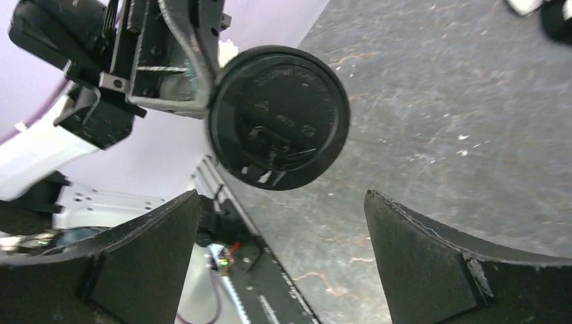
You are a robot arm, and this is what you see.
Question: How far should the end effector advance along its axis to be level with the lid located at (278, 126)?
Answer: 0.043m

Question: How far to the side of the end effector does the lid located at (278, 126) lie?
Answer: 0.002m left

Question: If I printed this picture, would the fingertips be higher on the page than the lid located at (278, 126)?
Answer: no

